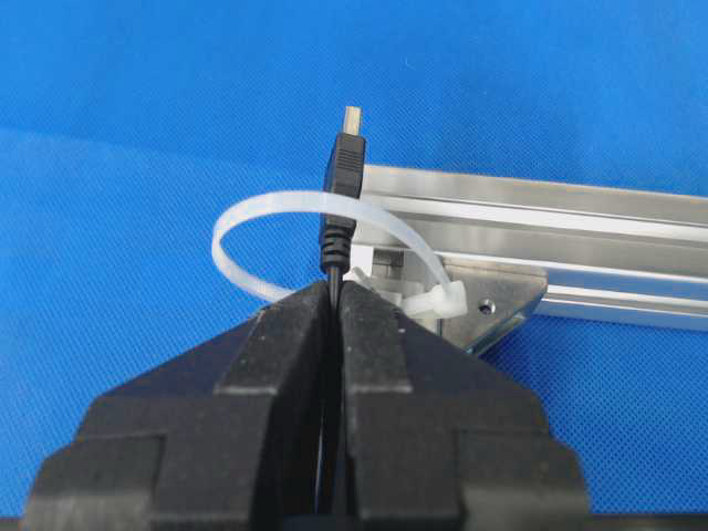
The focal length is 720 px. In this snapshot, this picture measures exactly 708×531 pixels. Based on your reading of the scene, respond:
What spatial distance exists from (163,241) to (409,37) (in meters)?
0.124

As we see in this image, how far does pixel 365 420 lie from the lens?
0.077 metres

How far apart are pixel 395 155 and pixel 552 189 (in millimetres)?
63

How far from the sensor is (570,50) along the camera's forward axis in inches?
10.74

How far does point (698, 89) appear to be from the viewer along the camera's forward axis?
26.4 centimetres

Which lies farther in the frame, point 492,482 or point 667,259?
point 667,259

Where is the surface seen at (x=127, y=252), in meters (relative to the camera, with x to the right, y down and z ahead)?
(-0.069, -0.007, 0.225)

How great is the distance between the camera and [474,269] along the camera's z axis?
194 millimetres

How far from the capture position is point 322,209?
15.9 centimetres

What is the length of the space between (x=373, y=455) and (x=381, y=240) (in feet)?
0.408

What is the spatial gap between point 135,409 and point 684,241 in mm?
167

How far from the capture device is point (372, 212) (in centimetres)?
16.0

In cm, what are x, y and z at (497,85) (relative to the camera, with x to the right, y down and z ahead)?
(5.4, -6.9, 26.3)

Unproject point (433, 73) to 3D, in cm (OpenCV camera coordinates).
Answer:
(3.1, -7.5, 26.6)

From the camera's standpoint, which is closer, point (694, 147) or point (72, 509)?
point (72, 509)

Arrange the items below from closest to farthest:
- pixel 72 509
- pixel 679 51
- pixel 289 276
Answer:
pixel 72 509 < pixel 289 276 < pixel 679 51

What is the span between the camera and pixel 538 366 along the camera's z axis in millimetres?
208

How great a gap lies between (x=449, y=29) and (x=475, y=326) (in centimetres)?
14.2

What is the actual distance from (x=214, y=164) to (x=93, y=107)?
0.052 m

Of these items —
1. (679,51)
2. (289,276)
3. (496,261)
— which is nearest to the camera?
(496,261)

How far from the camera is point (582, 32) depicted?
27.8 centimetres

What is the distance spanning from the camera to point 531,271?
0.634 feet
